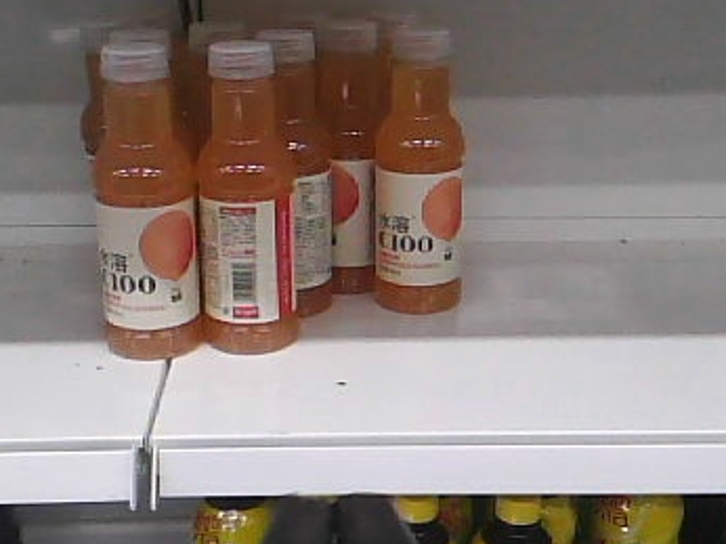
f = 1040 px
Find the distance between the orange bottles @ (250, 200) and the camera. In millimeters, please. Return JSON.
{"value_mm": 643}
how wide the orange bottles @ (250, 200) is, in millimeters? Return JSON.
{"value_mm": 56}
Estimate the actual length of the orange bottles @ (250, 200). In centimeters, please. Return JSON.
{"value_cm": 19.7}
